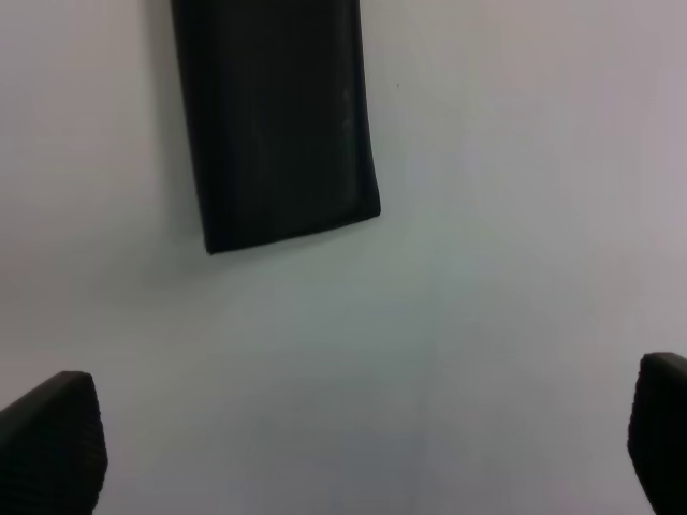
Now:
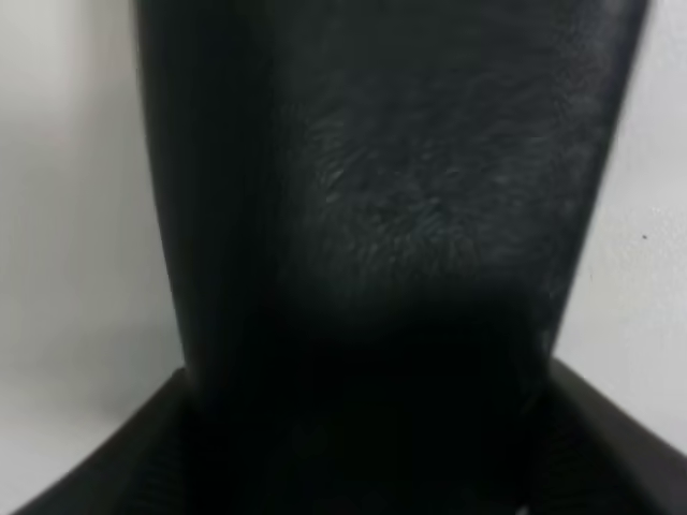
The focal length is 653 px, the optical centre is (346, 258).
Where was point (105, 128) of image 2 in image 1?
[151, 80]
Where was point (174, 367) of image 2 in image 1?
[192, 197]
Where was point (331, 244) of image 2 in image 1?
[241, 81]
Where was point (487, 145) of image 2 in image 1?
[294, 36]
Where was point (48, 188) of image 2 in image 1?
[128, 113]
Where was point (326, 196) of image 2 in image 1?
[236, 62]
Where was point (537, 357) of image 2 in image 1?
[339, 129]
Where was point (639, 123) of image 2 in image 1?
[377, 40]
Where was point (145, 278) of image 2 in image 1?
[174, 151]
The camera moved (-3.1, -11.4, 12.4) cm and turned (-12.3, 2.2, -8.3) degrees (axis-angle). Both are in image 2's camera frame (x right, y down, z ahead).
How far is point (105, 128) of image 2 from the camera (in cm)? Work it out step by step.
In image 1: (151, 80)
Lens distortion: small
With the camera's turn undone = (151, 80) rotated by (12.3, -2.2, 8.3) degrees = (145, -118)
Parallax in y = -118 - 128 = -246 px
Pixels from centre = -118 - 258 = -376 px
Depth = (focal length * move down - pixels from centre * move ahead) / parallax = (653 * (-11.4) - (-376) * 12.4) / (-246) = (-7444.2 - (-4662.4)) / (-246) = -2781.8 / (-246) = 11.3 cm
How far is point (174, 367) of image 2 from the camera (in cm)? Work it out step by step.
In image 1: (192, 197)
Lens distortion: small
With the camera's turn undone = (192, 197) rotated by (12.3, -2.2, 8.3) degrees = (179, 24)
Parallax in y = 24 - 367 = -343 px
Pixels from centre = 24 - 258 = -234 px
Depth = (focal length * move down - pixels from centre * move ahead) / parallax = (653 * (-11.4) - (-234) * 12.4) / (-343) = (-7444.2 - (-2901.6)) / (-343) = -4542.6 / (-343) = 13.2 cm
